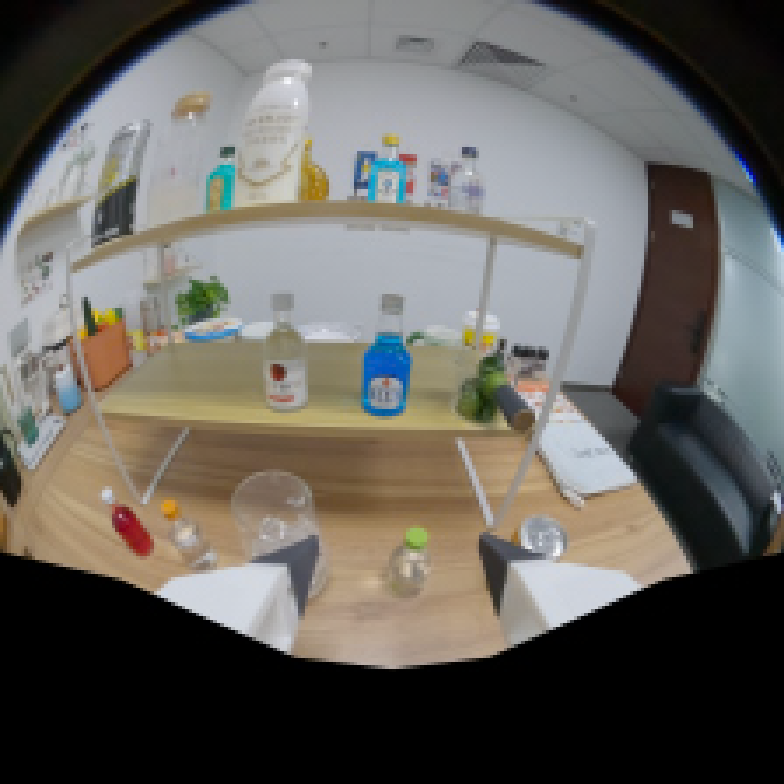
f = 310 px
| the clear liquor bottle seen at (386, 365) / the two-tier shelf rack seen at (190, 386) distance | 216 millimeters |
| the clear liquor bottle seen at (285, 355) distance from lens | 228 millimeters |
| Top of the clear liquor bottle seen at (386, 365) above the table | 251 millimeters |
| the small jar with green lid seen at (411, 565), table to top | 102 millimeters |
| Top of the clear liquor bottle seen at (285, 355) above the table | 252 millimeters |
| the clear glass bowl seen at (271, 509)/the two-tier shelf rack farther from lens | the two-tier shelf rack |
